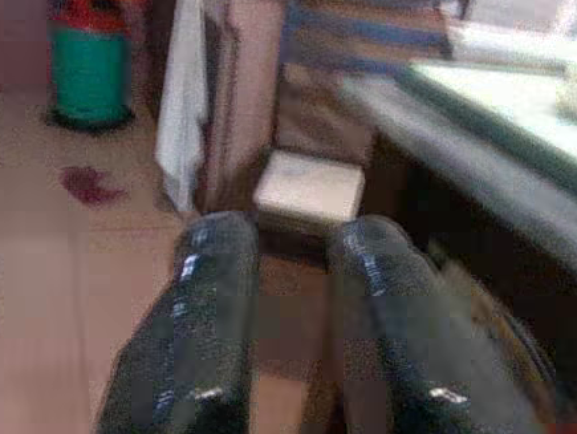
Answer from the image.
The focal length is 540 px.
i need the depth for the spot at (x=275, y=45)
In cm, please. Roughly 121 centimeters.
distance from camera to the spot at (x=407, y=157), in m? Close to 0.53 meters.
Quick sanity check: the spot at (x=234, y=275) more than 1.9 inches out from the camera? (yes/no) yes
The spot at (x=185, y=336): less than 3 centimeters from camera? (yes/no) no
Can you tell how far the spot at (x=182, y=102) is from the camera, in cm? Depth: 139 centimeters.
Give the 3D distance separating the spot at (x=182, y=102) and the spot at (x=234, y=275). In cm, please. Around 138 centimeters.
